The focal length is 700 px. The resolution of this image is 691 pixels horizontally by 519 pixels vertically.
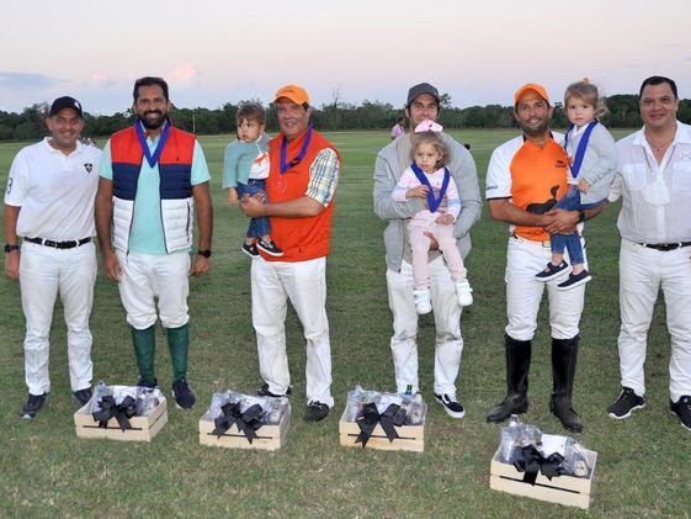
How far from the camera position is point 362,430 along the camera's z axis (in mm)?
4936

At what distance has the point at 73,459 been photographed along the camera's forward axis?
4897 mm

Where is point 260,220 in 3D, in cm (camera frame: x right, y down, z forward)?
(-64, -30, 523)

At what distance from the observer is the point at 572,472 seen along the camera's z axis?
434cm

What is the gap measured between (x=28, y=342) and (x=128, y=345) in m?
1.85

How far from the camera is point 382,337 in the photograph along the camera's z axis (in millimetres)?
7695

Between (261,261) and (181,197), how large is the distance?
79 centimetres

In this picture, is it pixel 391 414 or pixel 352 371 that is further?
pixel 352 371

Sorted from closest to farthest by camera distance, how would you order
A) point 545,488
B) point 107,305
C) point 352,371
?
point 545,488 → point 352,371 → point 107,305

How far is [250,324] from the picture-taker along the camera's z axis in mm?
8162

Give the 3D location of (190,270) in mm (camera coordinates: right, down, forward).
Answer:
(-1292, 92, 5820)

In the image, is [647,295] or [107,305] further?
[107,305]

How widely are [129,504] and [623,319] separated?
155 inches

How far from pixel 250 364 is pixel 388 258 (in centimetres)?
228

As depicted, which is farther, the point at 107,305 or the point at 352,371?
the point at 107,305

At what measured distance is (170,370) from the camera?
675 centimetres

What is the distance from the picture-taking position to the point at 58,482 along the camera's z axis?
4.59 metres

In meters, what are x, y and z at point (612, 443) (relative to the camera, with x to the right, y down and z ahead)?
(1.95, 1.34, 5.07)

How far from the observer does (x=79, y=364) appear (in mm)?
5831

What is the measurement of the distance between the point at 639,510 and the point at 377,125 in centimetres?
7569

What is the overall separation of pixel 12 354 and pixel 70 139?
290cm

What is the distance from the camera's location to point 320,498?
4373 mm

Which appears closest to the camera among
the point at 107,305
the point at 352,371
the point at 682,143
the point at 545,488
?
the point at 545,488
